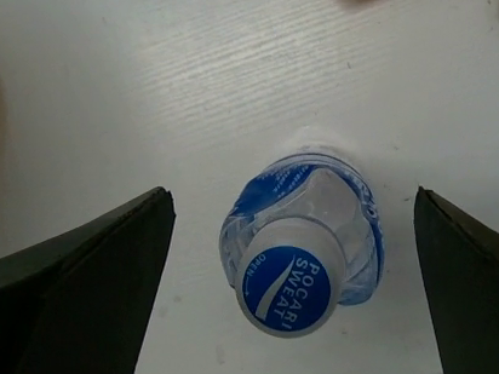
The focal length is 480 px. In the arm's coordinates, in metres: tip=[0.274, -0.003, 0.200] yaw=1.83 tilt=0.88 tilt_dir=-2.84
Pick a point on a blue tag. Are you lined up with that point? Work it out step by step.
Blue tag: at (286, 288)
Going straight down, the gripper lands at: (296, 195)
Offset right in the image: about 0.000 m
Offset up in the image: about -0.022 m
Image right, in the arm's axes = (cos(yaw), sin(yaw)) = (cos(1.83), sin(1.83)) = (-0.256, 0.967)
Image up, in the arm's axes = (-sin(yaw), cos(yaw)) = (-0.967, -0.256)
Move = offset right * image right + offset up * image up = 0.000 * (-0.256, 0.967) + (-0.022) * (-0.967, -0.256) = (0.021, 0.006) m
Target = tip + move = (0.274, -0.003) + (0.021, 0.006) = (0.295, 0.003) m
Length of the move = sqrt(0.021^2 + 0.006^2) = 0.022 m
Lined up (within 0.02 m)? 0.022 >= 0.02, so no
